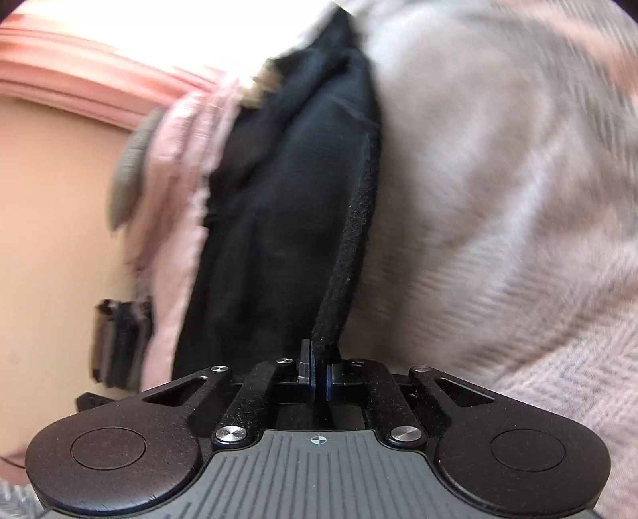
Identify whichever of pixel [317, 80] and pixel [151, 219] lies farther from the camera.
pixel [151, 219]
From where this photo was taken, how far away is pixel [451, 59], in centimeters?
15.3 centimetres
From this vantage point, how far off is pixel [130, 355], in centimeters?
84.9 centimetres
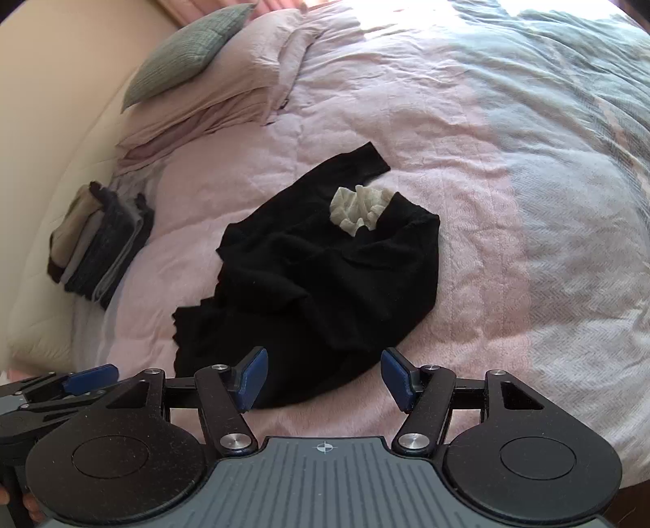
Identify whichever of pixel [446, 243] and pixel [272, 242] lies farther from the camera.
pixel [272, 242]
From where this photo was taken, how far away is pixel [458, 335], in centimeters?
31.4 centimetres
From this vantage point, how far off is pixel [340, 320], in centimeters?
34.6 centimetres
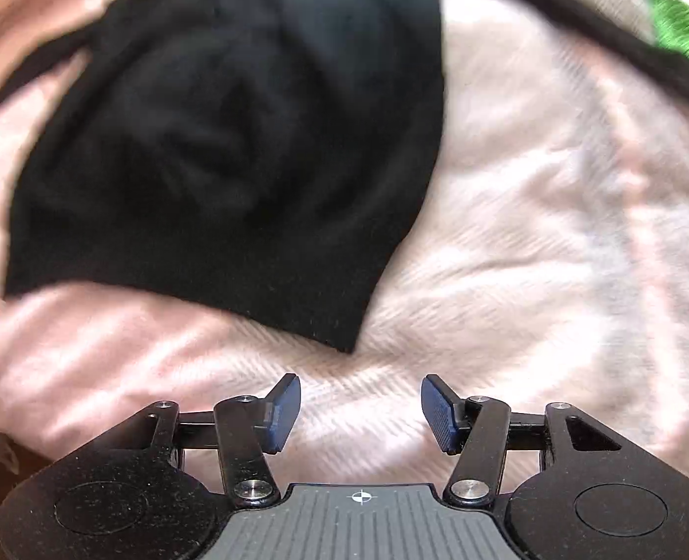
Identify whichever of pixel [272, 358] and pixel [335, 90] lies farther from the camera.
pixel [335, 90]
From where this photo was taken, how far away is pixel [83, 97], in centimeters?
24.2 centimetres
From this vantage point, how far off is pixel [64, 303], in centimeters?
19.6 centimetres
